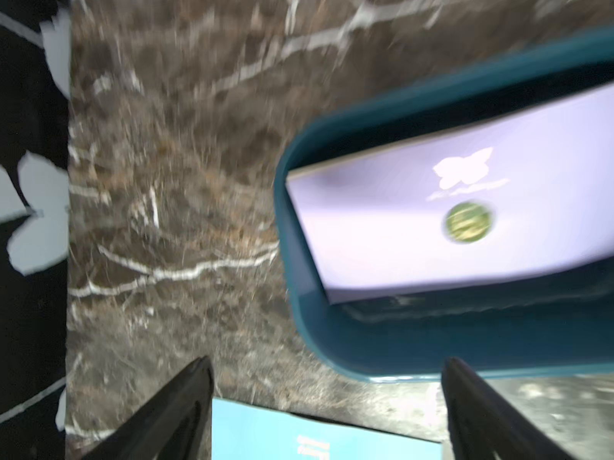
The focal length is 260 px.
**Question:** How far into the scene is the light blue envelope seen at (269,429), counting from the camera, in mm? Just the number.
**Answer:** 258

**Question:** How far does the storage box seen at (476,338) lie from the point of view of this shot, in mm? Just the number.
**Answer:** 175

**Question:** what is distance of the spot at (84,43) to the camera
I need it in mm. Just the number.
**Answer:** 323

